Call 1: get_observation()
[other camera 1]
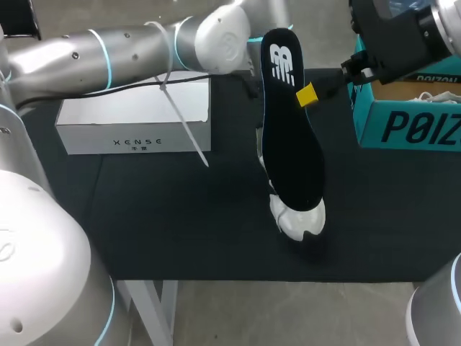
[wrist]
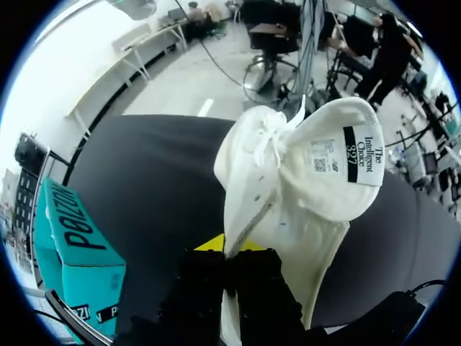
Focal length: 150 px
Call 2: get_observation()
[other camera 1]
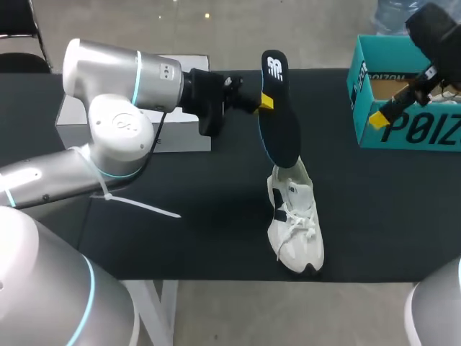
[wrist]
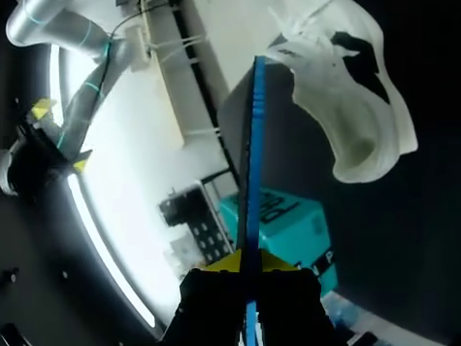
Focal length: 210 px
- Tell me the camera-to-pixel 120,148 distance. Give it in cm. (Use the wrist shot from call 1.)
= 35.3
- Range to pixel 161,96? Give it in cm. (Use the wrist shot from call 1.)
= 172.5
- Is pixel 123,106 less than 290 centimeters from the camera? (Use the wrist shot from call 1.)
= Yes.
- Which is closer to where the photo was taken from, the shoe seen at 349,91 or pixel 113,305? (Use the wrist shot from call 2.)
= shoe seen at 349,91
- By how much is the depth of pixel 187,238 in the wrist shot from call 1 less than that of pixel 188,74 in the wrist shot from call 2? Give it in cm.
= 286.9
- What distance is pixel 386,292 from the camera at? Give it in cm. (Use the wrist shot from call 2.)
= 29.7
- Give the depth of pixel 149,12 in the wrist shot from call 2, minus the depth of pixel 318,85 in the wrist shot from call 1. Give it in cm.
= 186.7
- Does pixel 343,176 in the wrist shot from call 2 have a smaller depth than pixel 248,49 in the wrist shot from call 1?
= Yes.
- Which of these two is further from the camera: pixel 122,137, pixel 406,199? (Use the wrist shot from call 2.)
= pixel 122,137
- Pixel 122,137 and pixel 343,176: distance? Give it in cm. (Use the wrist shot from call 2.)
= 317.9
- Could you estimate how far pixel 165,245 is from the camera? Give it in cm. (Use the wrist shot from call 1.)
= 23.4
